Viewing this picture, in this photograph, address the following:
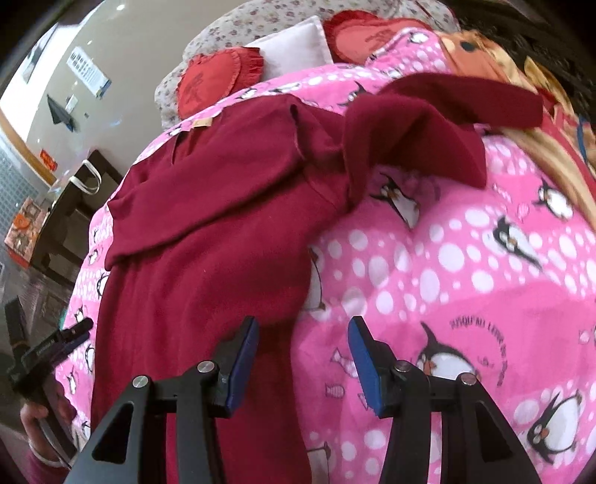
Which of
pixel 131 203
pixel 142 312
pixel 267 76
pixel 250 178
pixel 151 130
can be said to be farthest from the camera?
pixel 151 130

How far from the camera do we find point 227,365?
0.250 feet

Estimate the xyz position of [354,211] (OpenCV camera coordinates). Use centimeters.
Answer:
(4.1, -3.9, 16.4)

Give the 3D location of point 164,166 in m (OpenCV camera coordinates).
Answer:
(-0.210, -0.150, 0.287)

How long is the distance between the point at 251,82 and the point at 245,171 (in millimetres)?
547

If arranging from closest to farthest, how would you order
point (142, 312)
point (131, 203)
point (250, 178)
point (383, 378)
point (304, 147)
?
point (383, 378)
point (304, 147)
point (250, 178)
point (142, 312)
point (131, 203)

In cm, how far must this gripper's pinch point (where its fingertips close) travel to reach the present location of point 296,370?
3.0

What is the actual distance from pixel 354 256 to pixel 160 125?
62.36 inches

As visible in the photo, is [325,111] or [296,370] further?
[325,111]

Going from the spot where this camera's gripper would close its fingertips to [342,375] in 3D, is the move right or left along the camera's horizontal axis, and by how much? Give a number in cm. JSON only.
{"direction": "right", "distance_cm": 2.5}

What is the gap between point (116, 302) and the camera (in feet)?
0.79

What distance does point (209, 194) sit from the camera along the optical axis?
8.16 inches

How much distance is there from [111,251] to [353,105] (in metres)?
0.36

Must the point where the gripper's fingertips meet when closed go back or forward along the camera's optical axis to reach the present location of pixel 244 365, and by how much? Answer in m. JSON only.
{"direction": "back", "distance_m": 0.045}

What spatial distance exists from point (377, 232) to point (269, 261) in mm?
80

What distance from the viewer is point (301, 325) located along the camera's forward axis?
0.484 feet

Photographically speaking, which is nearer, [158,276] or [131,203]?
[158,276]

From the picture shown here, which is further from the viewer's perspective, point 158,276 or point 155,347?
point 158,276

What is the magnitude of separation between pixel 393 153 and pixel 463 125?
0.409 feet

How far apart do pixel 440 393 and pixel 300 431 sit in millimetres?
90

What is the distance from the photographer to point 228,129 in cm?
22.1

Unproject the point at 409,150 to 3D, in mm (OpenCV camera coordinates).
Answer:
(80, -83, 139)

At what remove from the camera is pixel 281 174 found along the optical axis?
0.17 meters

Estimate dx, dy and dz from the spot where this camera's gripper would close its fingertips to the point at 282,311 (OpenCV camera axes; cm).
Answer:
(-1.2, -0.7, 1.1)

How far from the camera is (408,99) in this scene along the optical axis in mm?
105

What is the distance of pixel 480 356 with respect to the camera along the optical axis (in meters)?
0.09

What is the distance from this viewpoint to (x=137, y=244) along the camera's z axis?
0.795ft
